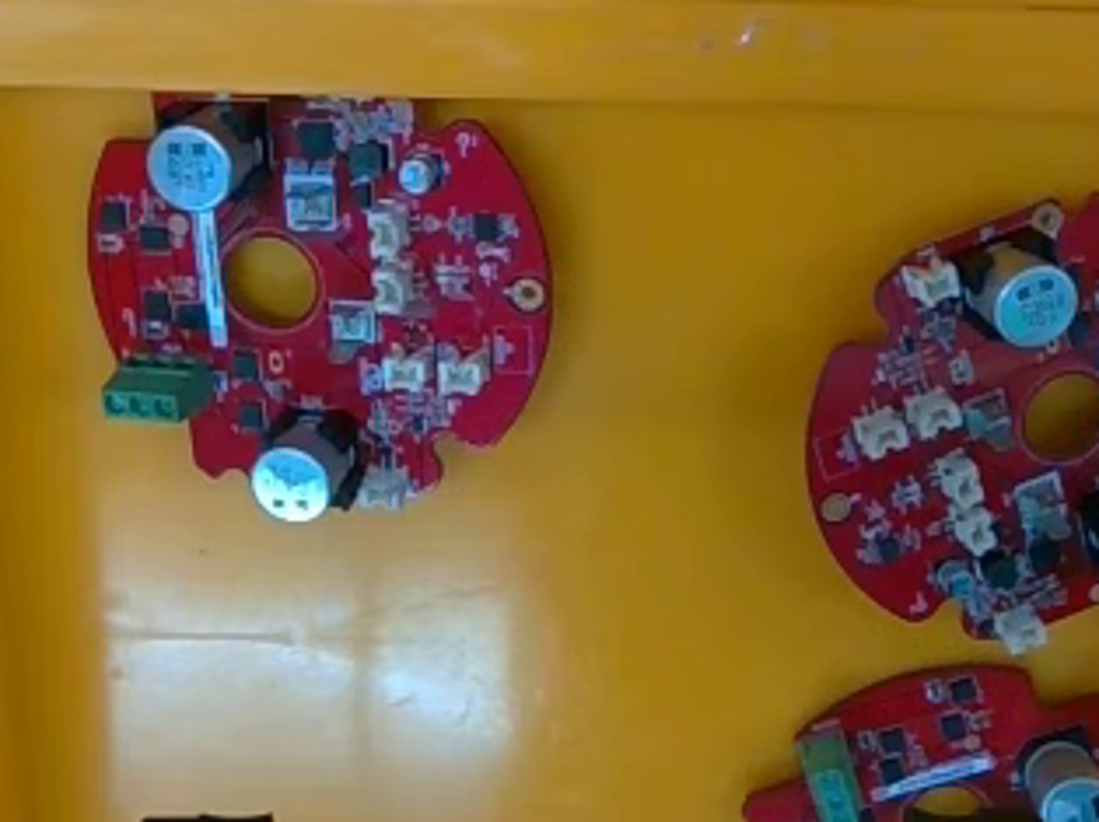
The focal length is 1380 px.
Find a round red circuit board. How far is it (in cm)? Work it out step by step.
Position in the image: (425, 285)
Edges: (94, 297), (549, 306)
Apparent size = √((549 − 94)² + (306 − 297)²) = 455 px
Actual size ≈ 9.0 cm
Depth = focal length × actual size / apparent size = 1380 × 9.0 / 455 = 27.3 cm
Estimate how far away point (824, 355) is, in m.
0.276
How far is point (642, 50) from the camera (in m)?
0.191
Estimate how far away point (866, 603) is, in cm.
29.5
